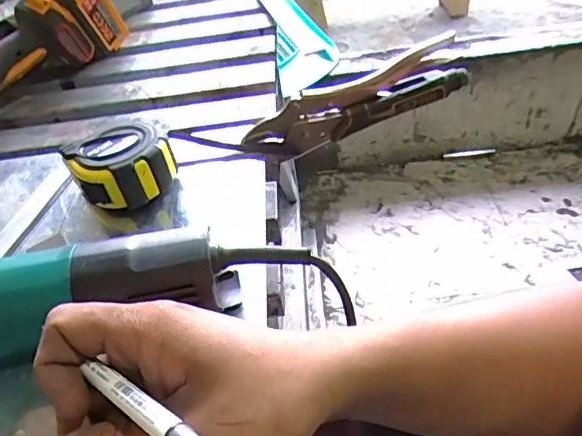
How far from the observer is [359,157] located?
1.731 metres

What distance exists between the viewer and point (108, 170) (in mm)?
399

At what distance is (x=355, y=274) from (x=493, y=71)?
2.183 ft

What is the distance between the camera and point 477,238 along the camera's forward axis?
146.1 cm

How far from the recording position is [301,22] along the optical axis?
5.602ft

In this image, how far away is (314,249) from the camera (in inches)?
63.61

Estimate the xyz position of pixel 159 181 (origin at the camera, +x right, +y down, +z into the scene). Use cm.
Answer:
(-11.0, -3.1, 42.7)

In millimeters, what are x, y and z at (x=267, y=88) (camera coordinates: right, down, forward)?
(-26, -145, 570)

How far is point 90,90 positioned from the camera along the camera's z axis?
0.616m

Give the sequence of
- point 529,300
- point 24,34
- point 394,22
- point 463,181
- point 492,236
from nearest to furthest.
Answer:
point 24,34, point 529,300, point 492,236, point 463,181, point 394,22

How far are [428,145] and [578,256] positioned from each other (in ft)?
1.886

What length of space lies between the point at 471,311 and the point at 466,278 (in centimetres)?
8.7

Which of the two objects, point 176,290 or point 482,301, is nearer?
point 176,290

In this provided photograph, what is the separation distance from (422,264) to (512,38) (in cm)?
65.5

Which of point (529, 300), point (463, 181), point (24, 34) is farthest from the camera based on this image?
point (463, 181)

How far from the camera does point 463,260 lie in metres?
1.409

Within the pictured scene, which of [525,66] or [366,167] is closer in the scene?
[525,66]

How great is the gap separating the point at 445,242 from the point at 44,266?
131.4 cm

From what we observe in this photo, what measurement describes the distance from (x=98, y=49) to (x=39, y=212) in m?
0.304

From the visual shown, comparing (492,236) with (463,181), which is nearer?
(492,236)

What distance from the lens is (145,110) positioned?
0.560 metres

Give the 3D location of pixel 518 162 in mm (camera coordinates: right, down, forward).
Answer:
(718, -175, 1613)

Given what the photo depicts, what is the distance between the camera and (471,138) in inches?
64.90
